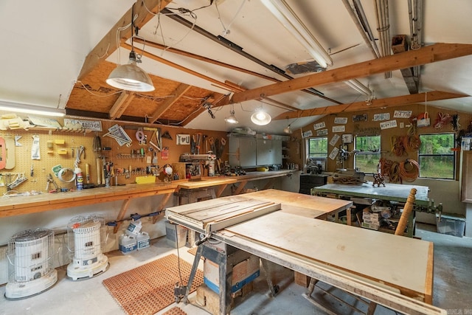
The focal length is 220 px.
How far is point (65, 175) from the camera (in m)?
3.061
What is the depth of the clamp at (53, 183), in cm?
296.5
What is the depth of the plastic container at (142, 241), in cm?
368.5
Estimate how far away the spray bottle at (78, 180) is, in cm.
312.1
